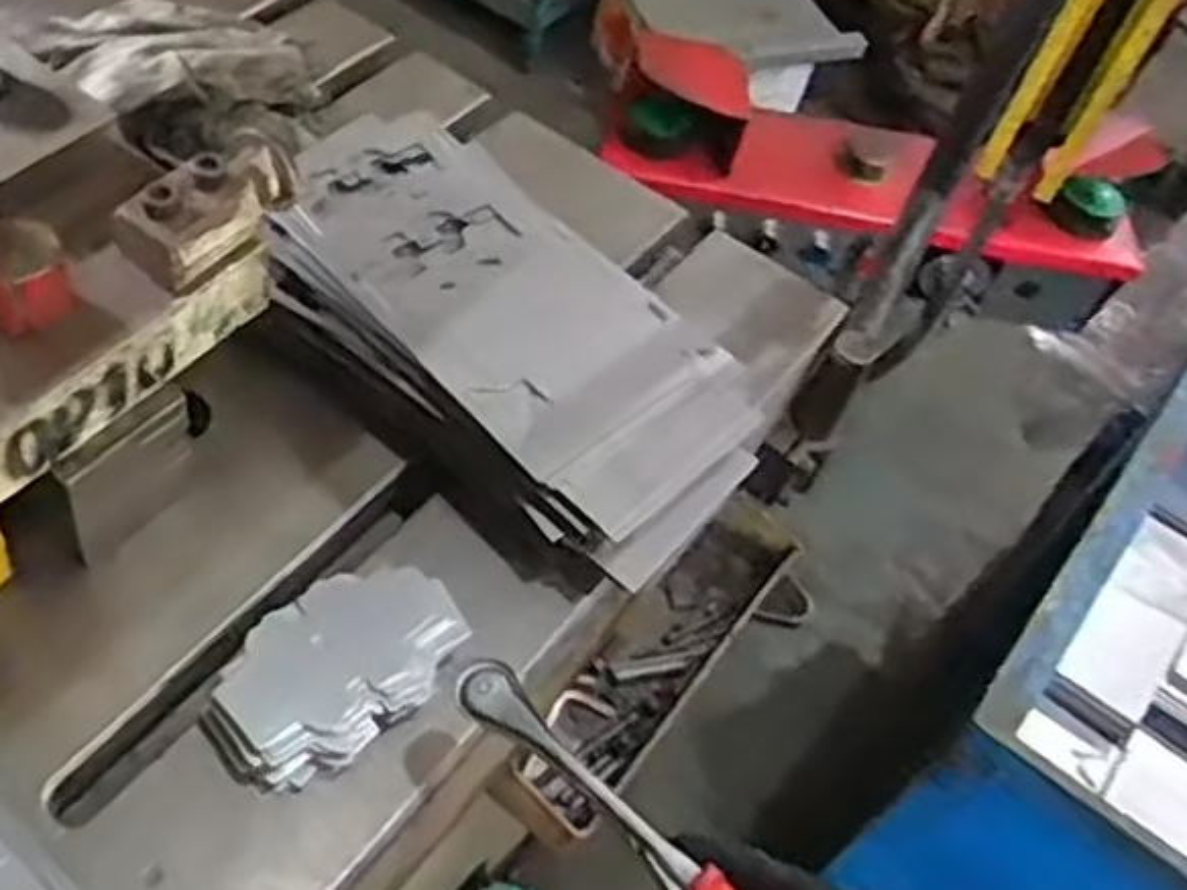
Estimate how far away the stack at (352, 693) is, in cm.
57.0
